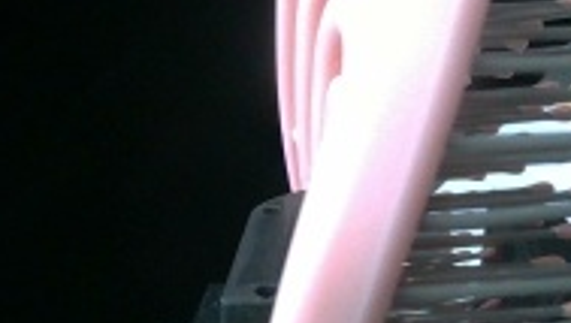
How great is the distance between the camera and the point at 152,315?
1145 mm

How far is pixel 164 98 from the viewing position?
108.3 centimetres

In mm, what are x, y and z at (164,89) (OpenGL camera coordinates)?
(-190, 113, -1080)

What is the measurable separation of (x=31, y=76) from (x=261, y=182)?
40.7 cm

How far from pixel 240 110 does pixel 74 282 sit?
0.39 metres

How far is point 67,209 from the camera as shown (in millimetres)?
1058

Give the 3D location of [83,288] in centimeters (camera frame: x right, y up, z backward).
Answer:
(-32.9, -21.0, -109.0)

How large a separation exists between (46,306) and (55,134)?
281mm

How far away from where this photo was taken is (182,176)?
3.686 ft

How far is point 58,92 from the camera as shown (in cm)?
101.4

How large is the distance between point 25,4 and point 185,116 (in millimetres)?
283

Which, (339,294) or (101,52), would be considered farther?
(101,52)

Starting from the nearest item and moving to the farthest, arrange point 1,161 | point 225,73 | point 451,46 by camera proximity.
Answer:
point 451,46
point 1,161
point 225,73

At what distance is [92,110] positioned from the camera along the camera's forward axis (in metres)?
1.04

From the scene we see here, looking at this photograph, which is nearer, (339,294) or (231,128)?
(339,294)

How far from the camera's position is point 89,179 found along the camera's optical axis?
3.482 ft

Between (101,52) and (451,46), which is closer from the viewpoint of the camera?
(451,46)

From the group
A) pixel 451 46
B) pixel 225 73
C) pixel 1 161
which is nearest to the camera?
pixel 451 46

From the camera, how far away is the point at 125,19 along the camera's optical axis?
3.386 feet

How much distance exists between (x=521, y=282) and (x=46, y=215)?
1.05m

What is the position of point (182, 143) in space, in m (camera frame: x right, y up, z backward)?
(-0.167, 0.028, -1.112)

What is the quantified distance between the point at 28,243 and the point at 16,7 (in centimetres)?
35.0

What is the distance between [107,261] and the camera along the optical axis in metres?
1.10
